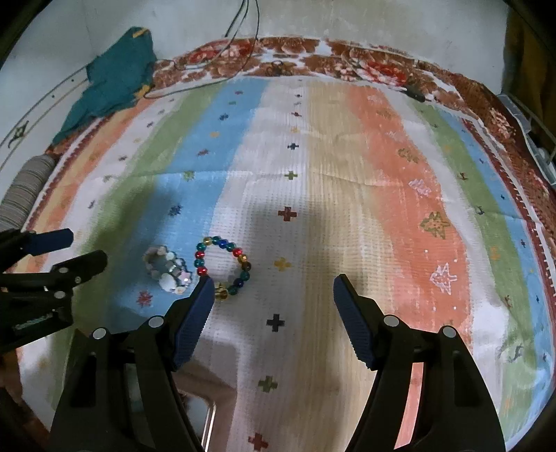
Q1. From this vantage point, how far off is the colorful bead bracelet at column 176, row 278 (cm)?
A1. 20.2

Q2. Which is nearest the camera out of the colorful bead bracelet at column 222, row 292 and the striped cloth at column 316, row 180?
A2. colorful bead bracelet

